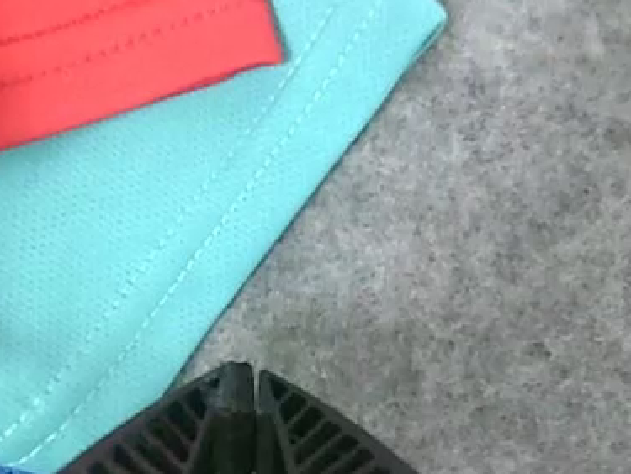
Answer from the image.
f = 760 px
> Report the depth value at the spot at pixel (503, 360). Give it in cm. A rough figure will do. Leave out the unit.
14
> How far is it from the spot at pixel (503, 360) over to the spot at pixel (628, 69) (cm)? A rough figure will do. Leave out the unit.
6
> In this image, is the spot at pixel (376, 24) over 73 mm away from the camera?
Yes
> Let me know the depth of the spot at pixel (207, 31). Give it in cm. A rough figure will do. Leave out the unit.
14
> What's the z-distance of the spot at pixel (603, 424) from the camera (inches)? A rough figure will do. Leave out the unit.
5
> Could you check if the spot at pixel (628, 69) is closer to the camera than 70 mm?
No
